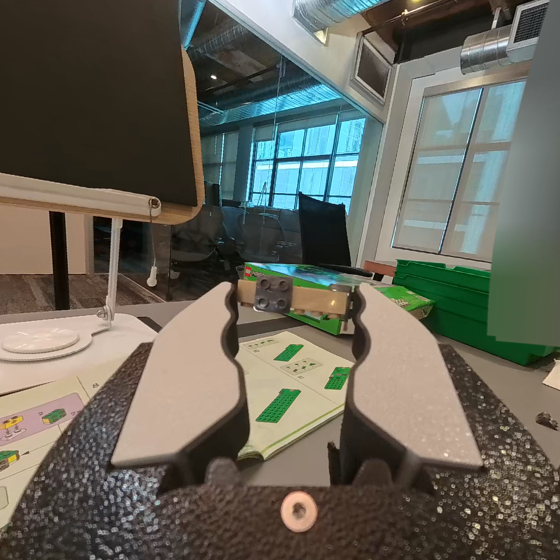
distance camera the spot at pixel (129, 264)
A. 3927 mm
B. 1939 mm
Answer: A
So how far away from us is the spot at pixel (459, 520) in this picture?
A. 75 mm
B. 14 mm
C. 43 mm
D. 25 mm
Answer: C
What's the 3D distance the spot at pixel (196, 131) to the spot at pixel (370, 21)?
A. 2599 mm
B. 1565 mm
C. 4317 mm
D. 7171 mm
Answer: C
Is the camera more than 920 mm away from the spot at pixel (196, 131)?
A. No
B. Yes
Answer: A
Nearer to camera: the spot at pixel (465, 324), or the spot at pixel (370, 21)?
A. the spot at pixel (465, 324)
B. the spot at pixel (370, 21)
Answer: A
So which is further, the spot at pixel (198, 204) or the spot at pixel (437, 22)?
A. the spot at pixel (198, 204)
B. the spot at pixel (437, 22)
Answer: B
What's the length of the vector from the spot at pixel (465, 324) to the spot at pixel (437, 22)?
A. 4669 mm
B. 2365 mm
C. 9218 mm
Answer: A
